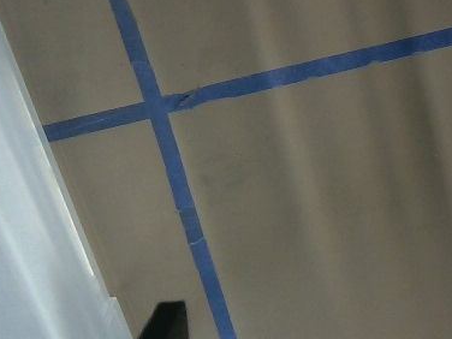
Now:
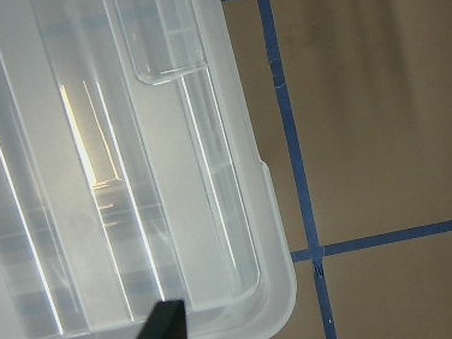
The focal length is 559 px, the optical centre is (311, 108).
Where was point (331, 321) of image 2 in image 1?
out of view
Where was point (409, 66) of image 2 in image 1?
[381, 206]
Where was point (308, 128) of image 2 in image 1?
[240, 293]
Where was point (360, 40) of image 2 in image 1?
[309, 174]
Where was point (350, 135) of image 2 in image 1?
[301, 299]
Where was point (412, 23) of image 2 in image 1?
[385, 148]
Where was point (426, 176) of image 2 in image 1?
out of view
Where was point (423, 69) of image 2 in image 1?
[402, 208]
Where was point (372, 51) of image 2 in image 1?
[327, 188]
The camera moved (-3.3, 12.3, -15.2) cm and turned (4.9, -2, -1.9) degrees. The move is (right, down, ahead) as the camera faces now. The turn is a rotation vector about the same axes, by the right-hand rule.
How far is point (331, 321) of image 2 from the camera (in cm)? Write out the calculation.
In image 1: out of view, so can't triangulate
Depth by eye ≈ 51.5 cm
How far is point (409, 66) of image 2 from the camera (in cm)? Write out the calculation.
In image 1: (381, 206)
Lens distortion: small
Corrected for the turn = (381, 206) rotated by (-4.9, 2, 1.9) degrees = (398, 259)
Shift in y = 259 - 66 = 193 px
Pixels from centre = 259 - 108 = 151 px
Depth = (focal length · move down - pixels from centre · move ahead) / shift = (559 · 12.3 - 151 · (-15.2)) / 193 = (6875.7 - (-2295.2)) / 193 = 9170.9 / 193 = 47.5 cm
